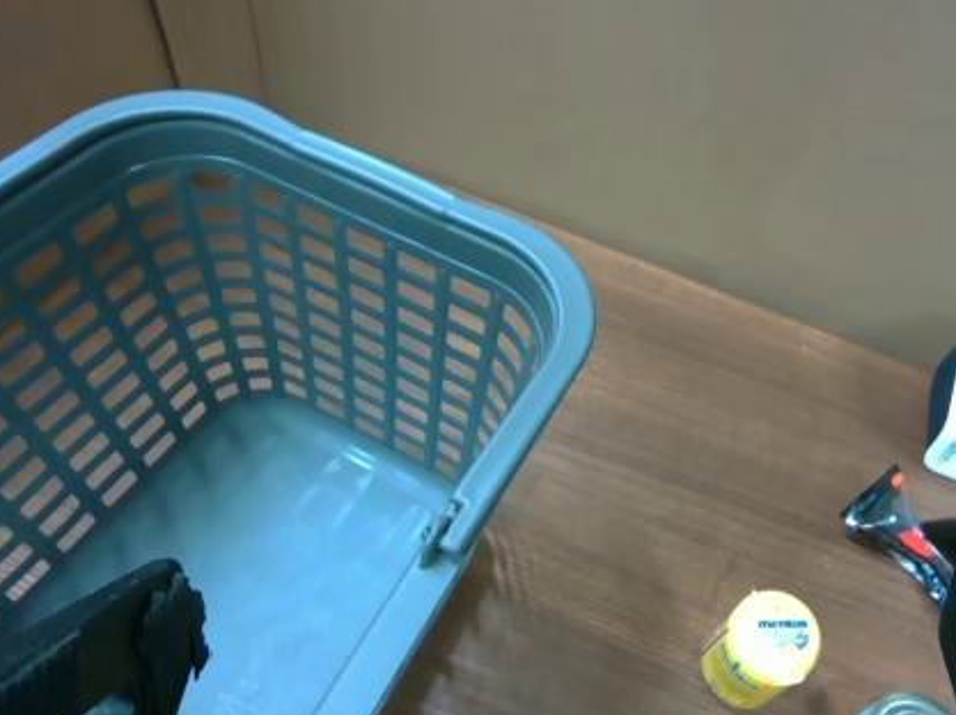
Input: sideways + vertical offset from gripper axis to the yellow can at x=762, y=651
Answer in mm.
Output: right by 119; down by 307
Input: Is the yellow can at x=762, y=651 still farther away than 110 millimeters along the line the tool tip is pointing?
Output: Yes
